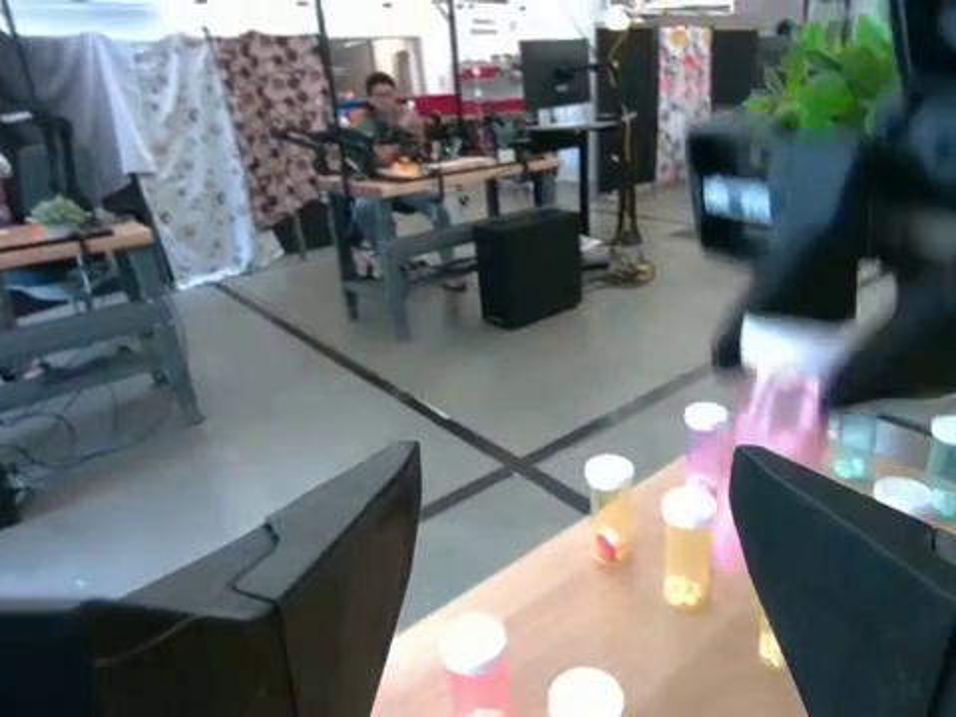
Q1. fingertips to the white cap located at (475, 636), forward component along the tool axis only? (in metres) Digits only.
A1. 0.109

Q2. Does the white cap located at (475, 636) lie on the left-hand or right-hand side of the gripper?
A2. left

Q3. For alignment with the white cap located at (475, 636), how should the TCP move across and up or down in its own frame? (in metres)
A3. 0.033 to the left, 0.136 down

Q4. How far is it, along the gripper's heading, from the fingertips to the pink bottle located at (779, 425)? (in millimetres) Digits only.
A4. 46

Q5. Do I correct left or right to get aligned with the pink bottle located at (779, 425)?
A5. right

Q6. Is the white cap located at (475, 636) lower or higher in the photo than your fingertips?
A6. lower

